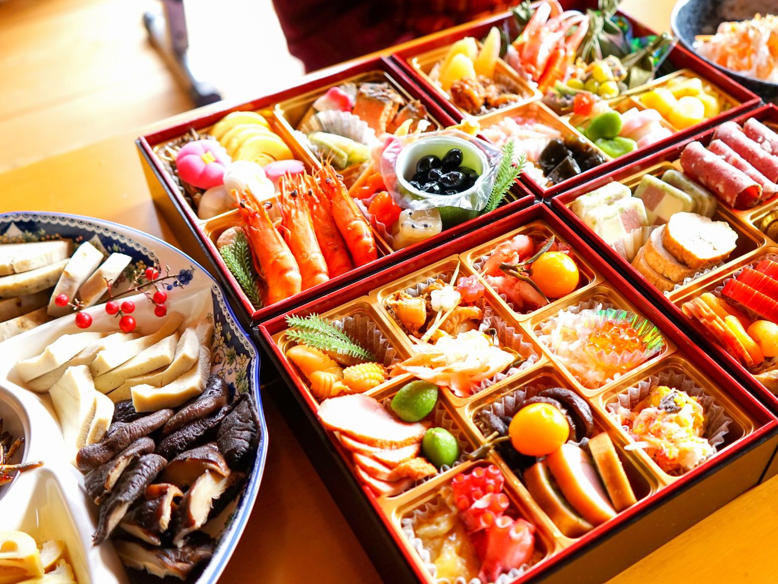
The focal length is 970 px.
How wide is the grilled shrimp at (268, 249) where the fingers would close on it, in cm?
2.1 cm
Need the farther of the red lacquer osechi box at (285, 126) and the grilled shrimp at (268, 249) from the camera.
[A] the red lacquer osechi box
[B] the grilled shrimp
A
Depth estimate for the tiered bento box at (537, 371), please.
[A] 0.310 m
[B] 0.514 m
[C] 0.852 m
B
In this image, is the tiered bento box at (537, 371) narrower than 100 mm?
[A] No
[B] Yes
A
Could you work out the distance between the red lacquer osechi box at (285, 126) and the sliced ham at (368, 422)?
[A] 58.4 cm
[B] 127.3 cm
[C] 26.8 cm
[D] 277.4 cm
C
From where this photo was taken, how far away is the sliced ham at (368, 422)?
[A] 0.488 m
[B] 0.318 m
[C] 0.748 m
A
